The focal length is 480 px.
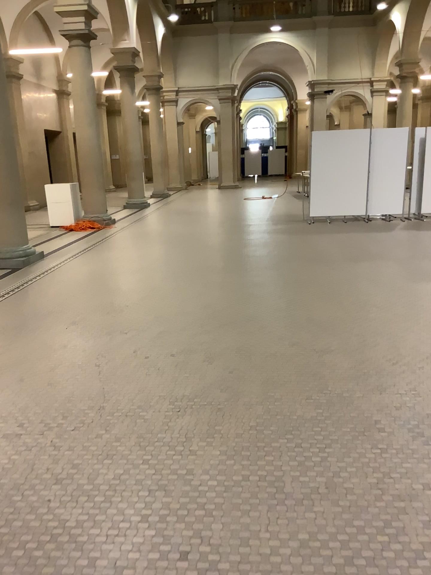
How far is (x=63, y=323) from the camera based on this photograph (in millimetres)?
4520

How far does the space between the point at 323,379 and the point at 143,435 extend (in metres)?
1.28

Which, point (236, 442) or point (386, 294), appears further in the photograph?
point (386, 294)

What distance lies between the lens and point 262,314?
4559 millimetres

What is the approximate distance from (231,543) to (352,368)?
1797mm

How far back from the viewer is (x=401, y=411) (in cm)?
282

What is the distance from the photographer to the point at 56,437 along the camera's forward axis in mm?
2680

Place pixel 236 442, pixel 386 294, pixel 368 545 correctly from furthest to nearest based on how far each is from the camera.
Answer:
pixel 386 294, pixel 236 442, pixel 368 545

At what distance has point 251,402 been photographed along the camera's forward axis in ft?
9.78

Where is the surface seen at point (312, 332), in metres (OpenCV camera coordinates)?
(0.83, 0.44, 4.07)

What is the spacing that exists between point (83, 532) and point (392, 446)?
1.57 m

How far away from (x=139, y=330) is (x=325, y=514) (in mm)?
2586

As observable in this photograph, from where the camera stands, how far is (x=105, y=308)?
4926 millimetres

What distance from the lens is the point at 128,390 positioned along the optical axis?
10.5 ft

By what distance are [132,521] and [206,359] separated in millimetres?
1680

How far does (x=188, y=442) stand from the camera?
259cm

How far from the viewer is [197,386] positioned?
3.22 m

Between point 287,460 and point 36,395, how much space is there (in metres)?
1.75

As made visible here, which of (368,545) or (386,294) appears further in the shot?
(386,294)

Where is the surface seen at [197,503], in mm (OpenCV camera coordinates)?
(-76, 991, 2131)

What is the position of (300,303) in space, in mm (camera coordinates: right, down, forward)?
(870, 222, 4809)

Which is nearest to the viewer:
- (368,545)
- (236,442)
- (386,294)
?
(368,545)
